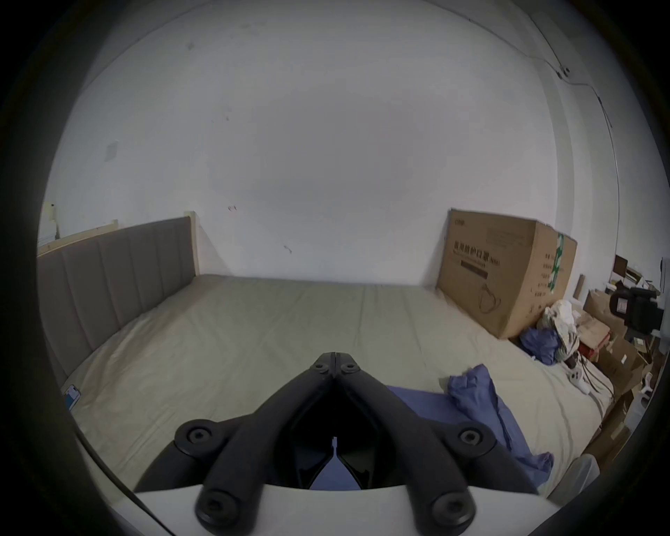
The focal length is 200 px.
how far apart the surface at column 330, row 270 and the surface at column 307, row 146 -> Going straight from the surface at column 330, row 270 to the surface at column 307, row 146 covers 69.3 centimeters.
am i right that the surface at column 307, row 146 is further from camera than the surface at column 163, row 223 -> Yes
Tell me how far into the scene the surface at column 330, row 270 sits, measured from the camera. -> The surface at column 330, row 270 appears at a camera distance of 111.0 centimeters.
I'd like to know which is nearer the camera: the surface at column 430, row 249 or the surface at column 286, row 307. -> Of the two, the surface at column 430, row 249 and the surface at column 286, row 307, the one nearest the camera is the surface at column 286, row 307.
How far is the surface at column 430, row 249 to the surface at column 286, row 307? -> The vector from the surface at column 430, row 249 to the surface at column 286, row 307 has a length of 88.3 centimeters.
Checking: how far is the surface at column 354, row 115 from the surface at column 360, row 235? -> The surface at column 354, row 115 and the surface at column 360, row 235 sit about 67.8 centimeters from each other.
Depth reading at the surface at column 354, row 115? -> From the viewpoint of this photo, the surface at column 354, row 115 is 85.5 centimeters away.
